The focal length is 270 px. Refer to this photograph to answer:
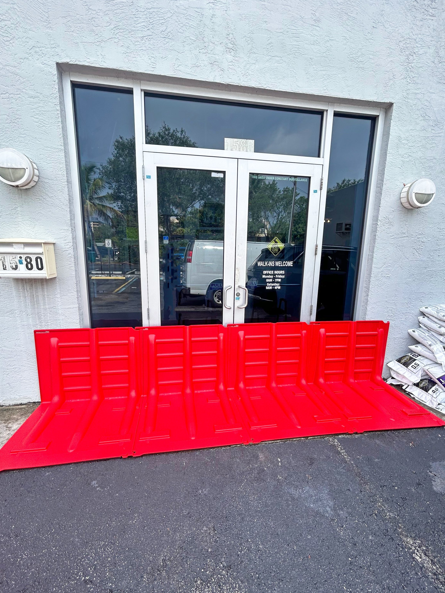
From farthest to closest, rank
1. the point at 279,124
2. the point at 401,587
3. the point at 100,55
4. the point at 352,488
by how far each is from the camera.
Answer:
the point at 279,124 → the point at 100,55 → the point at 352,488 → the point at 401,587

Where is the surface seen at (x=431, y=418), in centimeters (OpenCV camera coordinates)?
(221, 130, 286)

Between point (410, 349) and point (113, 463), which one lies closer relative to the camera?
point (113, 463)

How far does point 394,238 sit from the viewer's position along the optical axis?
339 cm

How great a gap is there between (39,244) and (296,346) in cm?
301

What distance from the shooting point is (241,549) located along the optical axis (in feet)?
5.24

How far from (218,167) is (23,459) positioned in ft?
11.1

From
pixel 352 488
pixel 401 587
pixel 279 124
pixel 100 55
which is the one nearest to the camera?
pixel 401 587

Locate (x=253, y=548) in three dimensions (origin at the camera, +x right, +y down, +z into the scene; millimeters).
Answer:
(186, 1534, 1601)

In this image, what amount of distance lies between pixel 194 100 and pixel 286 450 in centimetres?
373

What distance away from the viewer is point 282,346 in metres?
3.31

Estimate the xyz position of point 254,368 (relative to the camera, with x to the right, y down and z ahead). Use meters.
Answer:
(0.38, 0.89, 3.28)

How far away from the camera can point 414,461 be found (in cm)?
234

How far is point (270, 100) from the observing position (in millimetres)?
3089

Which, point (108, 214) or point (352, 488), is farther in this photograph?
point (108, 214)

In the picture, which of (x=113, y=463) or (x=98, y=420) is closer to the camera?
(x=113, y=463)

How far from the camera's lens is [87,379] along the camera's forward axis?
117 inches

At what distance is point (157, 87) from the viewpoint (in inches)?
113

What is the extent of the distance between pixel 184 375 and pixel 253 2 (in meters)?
3.91

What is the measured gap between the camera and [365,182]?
351 cm

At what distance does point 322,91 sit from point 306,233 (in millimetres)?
1498

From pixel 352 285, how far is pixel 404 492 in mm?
2382

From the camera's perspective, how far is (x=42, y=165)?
267 cm
